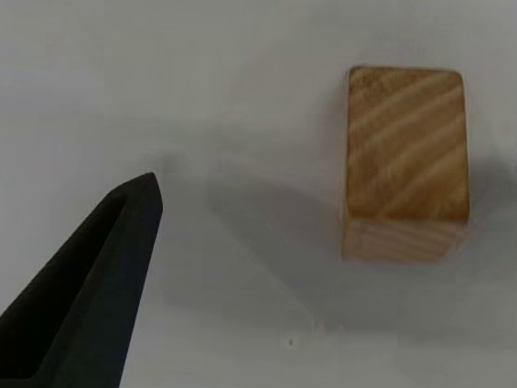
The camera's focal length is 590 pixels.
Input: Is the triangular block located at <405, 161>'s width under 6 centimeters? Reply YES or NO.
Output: YES
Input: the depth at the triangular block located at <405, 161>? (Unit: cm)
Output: Depth: 11.8 centimeters.
